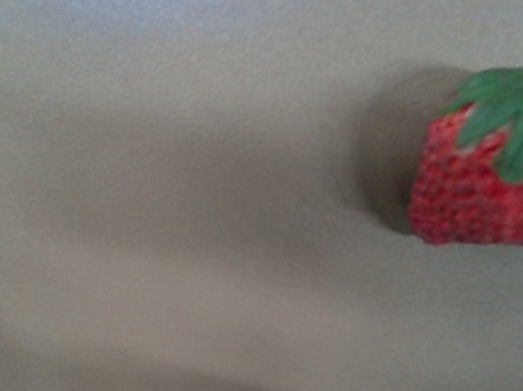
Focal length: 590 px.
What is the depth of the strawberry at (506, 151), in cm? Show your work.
Physical size ≈ 3.1 cm
Edges: (506, 69), (506, 242)
Apparent size = 242 - 69 = 173 px
Depth = focal length × physical size / apparent size = 590 × 3.1 / 173 = 10.6 cm
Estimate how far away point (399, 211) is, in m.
0.131
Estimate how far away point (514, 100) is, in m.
0.101
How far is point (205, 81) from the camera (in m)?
0.125
